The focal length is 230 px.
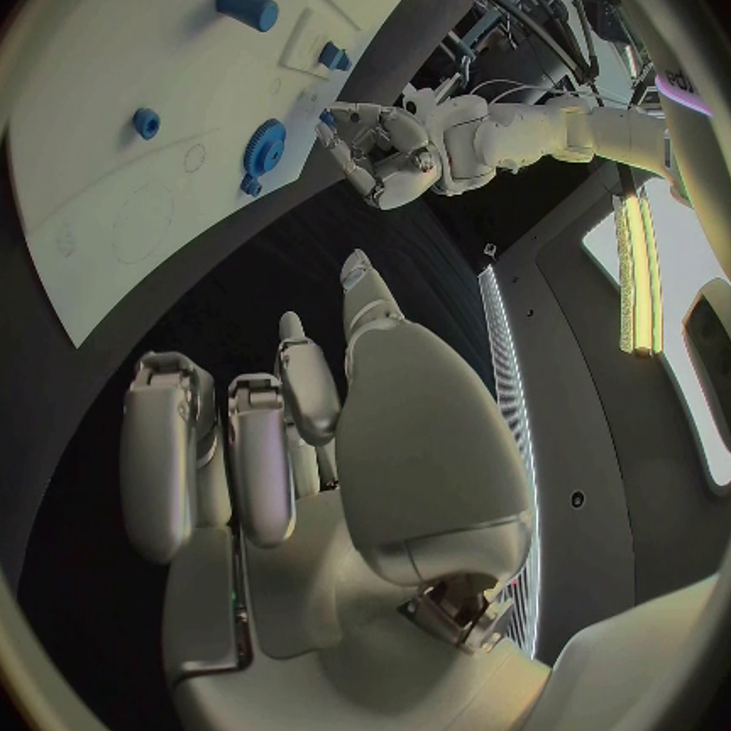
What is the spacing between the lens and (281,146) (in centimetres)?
21.2

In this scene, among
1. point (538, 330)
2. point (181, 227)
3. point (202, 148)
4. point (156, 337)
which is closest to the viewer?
point (202, 148)

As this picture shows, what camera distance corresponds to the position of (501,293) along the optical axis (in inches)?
108.61

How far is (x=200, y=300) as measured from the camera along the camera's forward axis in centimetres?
28.9

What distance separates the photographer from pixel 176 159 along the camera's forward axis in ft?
0.365

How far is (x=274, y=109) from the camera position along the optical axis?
172 mm

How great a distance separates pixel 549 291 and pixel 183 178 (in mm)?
2996

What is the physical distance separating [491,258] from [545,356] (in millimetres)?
1855

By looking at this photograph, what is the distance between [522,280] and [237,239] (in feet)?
10.573

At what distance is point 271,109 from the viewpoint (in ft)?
0.551

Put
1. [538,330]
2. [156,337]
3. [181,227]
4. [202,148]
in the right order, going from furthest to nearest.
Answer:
[538,330] > [156,337] > [181,227] > [202,148]

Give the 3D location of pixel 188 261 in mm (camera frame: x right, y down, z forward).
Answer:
(-244, -114, 244)

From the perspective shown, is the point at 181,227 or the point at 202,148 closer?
the point at 202,148

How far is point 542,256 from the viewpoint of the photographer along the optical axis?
228.9 centimetres

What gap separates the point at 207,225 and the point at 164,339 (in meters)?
0.140

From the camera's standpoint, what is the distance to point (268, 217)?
41.3 cm

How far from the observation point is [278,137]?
0.200 m

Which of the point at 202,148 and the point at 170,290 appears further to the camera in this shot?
the point at 170,290

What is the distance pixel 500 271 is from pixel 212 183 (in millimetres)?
3675

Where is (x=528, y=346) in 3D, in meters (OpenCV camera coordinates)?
(1.744, -0.150, 2.074)

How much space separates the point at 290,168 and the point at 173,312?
0.843ft

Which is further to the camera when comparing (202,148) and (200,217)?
(200,217)

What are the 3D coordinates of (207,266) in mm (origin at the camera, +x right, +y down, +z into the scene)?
(-248, -124, 292)
